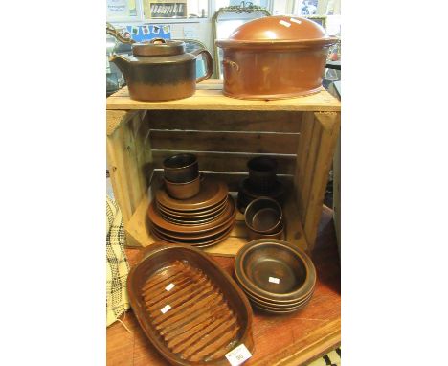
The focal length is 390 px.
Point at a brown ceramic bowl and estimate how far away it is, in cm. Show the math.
Pixel: (277, 267)
Opposite edges: (235, 258), (315, 283)
Apparent size = sqrt((315 - 235)**2 + (283 - 258)**2) = 84 px
Real size ~ 20.2 cm
Distance from the camera = focal length * real size / apparent size = 390 * 20.2 / 84 = 93.8 cm
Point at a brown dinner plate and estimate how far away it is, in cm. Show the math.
Pixel: (191, 228)
Opposite edges: (150, 221), (235, 217)
Apparent size = sqrt((235 - 150)**2 + (221 - 217)**2) = 85 px
Real size ~ 23.3 cm
Distance from the camera = focal length * real size / apparent size = 390 * 23.3 / 85 = 106.9 cm
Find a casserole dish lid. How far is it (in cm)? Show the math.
Pixel: (279, 33)
Opposite edges: (216, 40), (335, 37)
Apparent size = sqrt((335 - 216)**2 + (40 - 37)**2) = 119 px
Real size ~ 25.7 cm
Distance from the camera = focal length * real size / apparent size = 390 * 25.7 / 119 = 84.2 cm
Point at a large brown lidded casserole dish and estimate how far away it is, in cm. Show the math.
Pixel: (275, 58)
Opposite edges: (223, 69), (336, 41)
Apparent size = sqrt((336 - 223)**2 + (69 - 41)**2) = 116 px
Real size ~ 25.6 cm
Distance from the camera = focal length * real size / apparent size = 390 * 25.6 / 116 = 86.1 cm
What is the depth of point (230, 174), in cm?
132.6
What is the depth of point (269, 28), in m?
0.84
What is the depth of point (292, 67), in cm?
85.7
